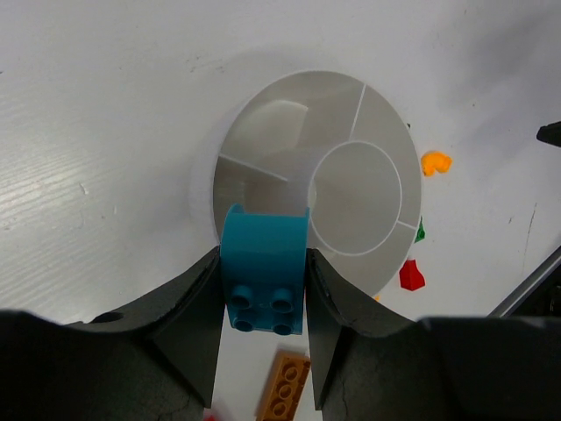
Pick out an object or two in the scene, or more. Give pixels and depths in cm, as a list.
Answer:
- teal brick (265, 272): 12.9 cm

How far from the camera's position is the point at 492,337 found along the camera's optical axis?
32 millimetres

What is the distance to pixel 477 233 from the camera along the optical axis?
0.41 metres

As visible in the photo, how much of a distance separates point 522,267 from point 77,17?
1.794ft

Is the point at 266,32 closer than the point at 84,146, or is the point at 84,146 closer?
the point at 84,146

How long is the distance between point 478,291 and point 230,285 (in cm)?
39.0

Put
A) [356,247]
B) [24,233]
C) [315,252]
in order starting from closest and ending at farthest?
[315,252]
[356,247]
[24,233]

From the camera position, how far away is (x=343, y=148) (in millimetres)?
176

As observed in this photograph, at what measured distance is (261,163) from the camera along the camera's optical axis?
25.7 cm

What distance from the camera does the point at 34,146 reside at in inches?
8.57

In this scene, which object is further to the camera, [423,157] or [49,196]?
[423,157]

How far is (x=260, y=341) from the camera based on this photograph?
0.30 meters

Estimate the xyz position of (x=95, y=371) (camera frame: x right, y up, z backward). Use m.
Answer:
(-0.026, -0.022, -0.048)

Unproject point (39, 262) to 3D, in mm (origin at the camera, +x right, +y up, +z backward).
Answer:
(-158, -33, -224)

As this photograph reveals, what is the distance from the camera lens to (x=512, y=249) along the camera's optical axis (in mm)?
437

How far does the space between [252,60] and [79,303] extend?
0.728ft

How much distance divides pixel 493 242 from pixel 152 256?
0.39 m

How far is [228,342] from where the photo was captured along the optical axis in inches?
11.16
